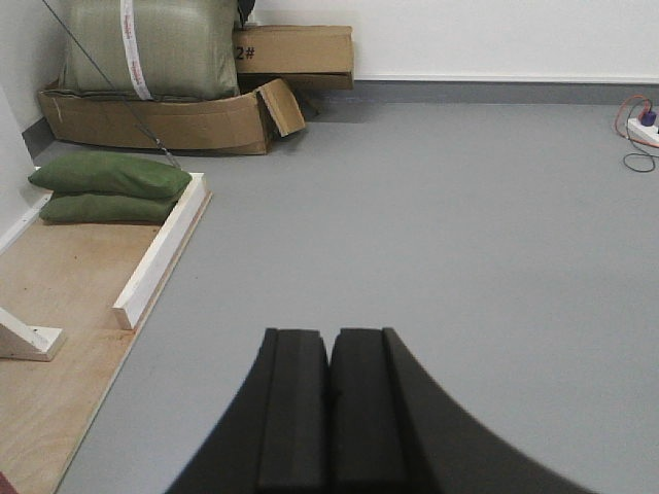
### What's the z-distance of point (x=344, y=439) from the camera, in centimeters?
It's roughly 10.2 cm from the lens.

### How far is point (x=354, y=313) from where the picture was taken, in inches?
Roughly 54.1 in.

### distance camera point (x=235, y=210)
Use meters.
About 1.792 m.

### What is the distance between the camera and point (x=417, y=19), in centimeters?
The depth is 228.8 cm.

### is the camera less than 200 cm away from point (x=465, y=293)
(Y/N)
Y

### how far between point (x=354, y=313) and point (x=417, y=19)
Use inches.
~59.7 in

